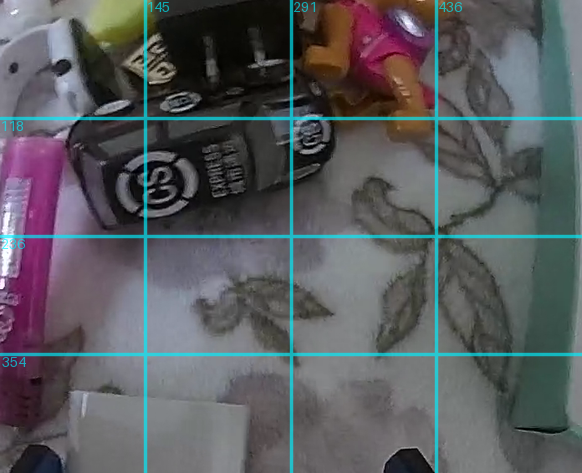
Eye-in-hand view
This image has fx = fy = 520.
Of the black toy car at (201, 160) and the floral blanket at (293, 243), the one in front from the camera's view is the black toy car.
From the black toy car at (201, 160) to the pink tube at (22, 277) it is 6 centimeters.
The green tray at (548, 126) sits 15 centimeters from the camera.
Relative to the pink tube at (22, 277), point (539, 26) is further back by 6 centimeters.
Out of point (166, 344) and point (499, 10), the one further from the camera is point (499, 10).
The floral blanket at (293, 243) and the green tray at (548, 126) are 9 centimeters apart.
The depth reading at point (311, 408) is 13 centimeters.
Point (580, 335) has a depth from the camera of 13 centimeters.
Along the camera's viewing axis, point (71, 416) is 10 centimeters out.
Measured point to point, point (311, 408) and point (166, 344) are 4 centimeters apart.
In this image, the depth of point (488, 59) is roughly 17 centimeters.
